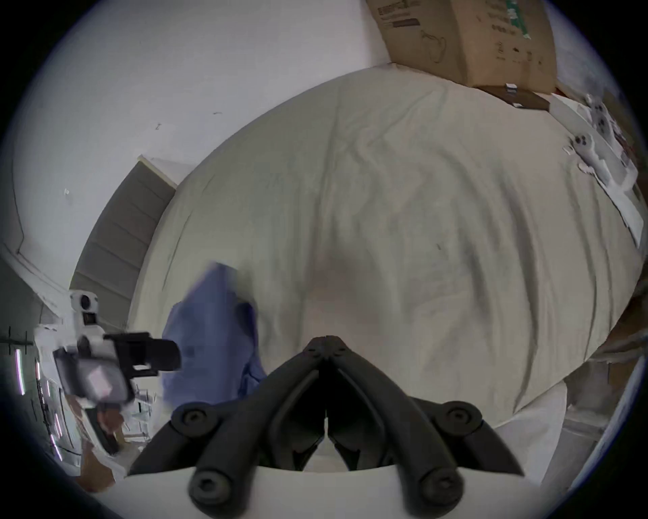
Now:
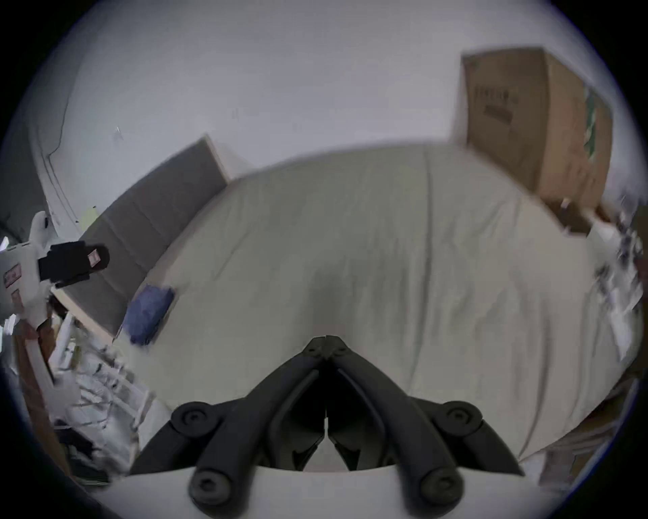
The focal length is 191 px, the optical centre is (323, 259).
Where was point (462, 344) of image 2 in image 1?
[371, 253]
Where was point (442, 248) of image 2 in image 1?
[343, 158]
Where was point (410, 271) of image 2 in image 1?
[306, 194]
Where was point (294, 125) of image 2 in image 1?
[212, 111]
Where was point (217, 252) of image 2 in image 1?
[168, 253]
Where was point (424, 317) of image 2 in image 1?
[320, 235]
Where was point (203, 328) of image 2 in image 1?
[165, 320]
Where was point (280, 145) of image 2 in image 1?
[207, 134]
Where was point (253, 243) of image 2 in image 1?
[190, 231]
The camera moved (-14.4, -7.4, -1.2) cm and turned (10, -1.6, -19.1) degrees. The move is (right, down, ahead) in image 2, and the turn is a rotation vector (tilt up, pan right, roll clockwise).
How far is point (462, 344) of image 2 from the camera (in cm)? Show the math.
In image 1: (371, 253)
Lens distortion: too large to triangulate
Depth ≈ 20.7 cm
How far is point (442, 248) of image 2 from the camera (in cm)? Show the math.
In image 1: (343, 158)
Lens distortion: too large to triangulate
Depth ≈ 32.7 cm
